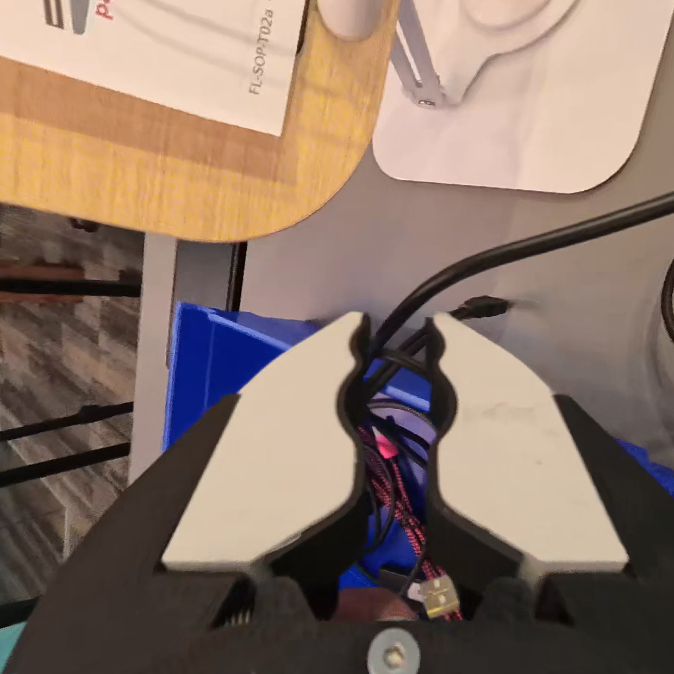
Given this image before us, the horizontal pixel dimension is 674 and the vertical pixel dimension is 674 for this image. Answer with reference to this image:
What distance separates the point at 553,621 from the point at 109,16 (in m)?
0.15

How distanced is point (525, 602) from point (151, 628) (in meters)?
0.05

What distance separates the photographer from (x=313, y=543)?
66 millimetres

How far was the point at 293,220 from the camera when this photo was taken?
13.4 centimetres

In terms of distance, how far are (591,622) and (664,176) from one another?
22.9cm

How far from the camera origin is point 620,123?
0.21 metres

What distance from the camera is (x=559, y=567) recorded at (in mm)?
57

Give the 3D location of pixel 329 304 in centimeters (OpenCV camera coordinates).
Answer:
(-0.2, -2.5, 35.4)

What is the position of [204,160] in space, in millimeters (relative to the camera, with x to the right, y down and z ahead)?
(-34, -48, 129)

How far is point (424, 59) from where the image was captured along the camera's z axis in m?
0.21

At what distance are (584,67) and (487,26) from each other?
6.3 cm

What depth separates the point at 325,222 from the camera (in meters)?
0.35

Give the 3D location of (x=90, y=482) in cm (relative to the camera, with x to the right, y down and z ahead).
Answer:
(-140.2, 86.4, 278.3)

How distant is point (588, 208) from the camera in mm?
222

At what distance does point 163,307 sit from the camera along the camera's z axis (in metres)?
0.52

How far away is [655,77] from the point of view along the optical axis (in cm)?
19.9

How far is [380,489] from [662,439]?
17.7 centimetres
